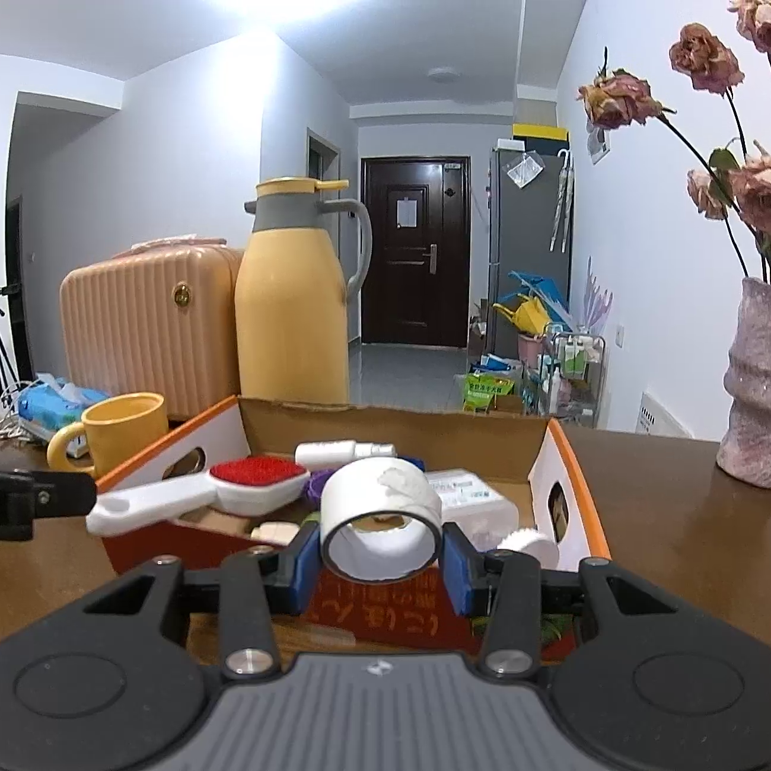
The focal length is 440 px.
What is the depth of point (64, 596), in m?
0.24
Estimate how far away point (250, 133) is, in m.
2.28
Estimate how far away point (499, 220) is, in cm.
261.5
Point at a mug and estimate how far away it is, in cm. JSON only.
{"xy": [121, 426], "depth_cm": 37.2}
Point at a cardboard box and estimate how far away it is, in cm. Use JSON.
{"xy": [523, 456], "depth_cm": 40.8}
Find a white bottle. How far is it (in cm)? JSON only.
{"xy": [315, 456], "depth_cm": 41.7}
